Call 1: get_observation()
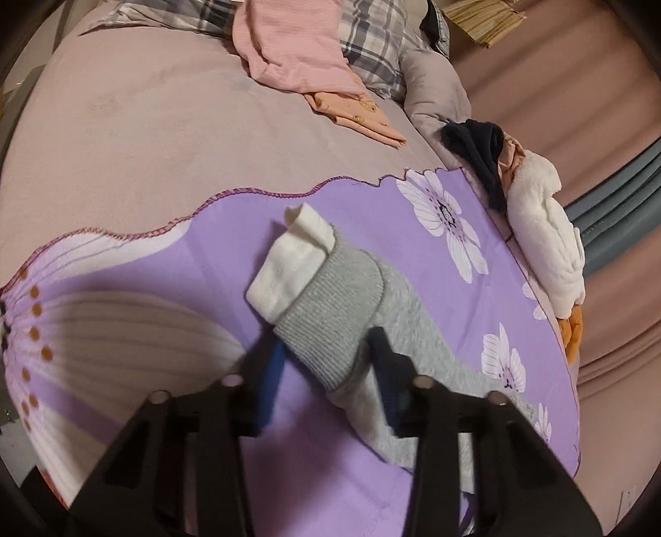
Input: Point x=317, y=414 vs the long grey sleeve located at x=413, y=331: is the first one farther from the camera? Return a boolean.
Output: false
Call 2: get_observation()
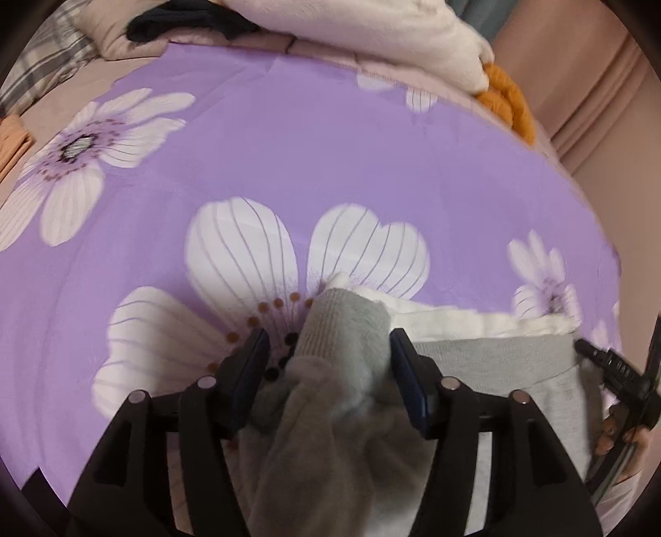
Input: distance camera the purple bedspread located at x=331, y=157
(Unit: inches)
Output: 8.3 inches
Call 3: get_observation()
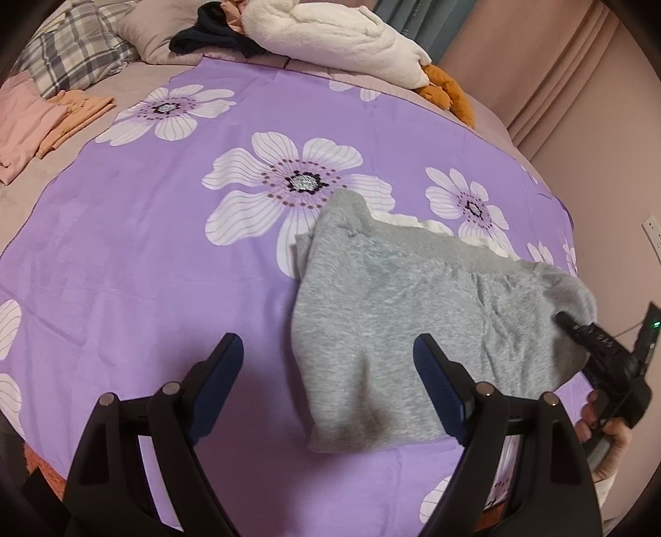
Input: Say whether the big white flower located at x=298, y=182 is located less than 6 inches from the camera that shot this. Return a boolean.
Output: false
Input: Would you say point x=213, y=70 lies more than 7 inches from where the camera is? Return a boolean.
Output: true
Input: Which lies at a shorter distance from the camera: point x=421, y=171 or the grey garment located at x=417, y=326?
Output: the grey garment located at x=417, y=326
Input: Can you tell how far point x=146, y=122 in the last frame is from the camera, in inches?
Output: 10.4 inches
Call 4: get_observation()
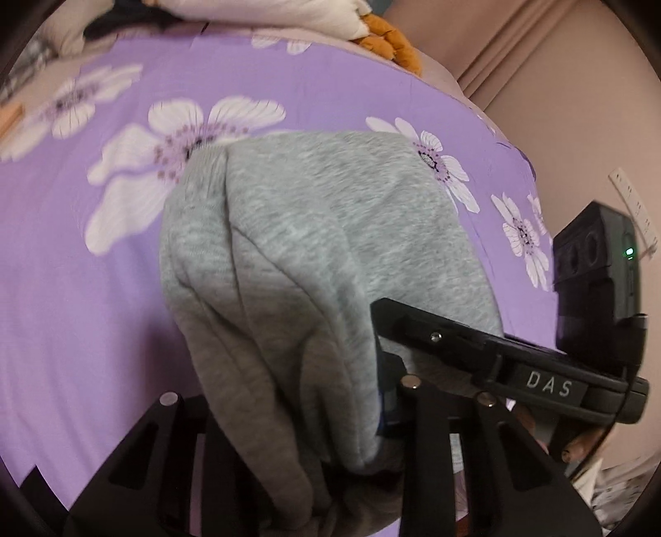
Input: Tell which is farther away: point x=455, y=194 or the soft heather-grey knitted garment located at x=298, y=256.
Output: point x=455, y=194
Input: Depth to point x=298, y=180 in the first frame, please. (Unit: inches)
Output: 6.9 inches
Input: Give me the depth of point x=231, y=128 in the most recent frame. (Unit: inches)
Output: 8.9 inches
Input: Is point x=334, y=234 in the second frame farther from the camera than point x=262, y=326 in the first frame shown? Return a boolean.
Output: true
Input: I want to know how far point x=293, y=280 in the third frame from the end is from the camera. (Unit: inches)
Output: 5.7 inches
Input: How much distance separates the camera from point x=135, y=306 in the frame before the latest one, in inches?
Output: 6.0 inches
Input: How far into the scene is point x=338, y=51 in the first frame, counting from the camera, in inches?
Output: 11.4 inches
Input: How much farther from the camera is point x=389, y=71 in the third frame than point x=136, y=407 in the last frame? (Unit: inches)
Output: 15.8 inches
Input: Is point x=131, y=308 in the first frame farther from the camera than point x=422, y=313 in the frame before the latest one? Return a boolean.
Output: false
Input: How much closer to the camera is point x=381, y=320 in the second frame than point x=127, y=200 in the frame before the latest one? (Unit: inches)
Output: 3.2 inches
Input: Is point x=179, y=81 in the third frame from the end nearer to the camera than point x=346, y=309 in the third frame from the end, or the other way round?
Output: point x=346, y=309 in the third frame from the end
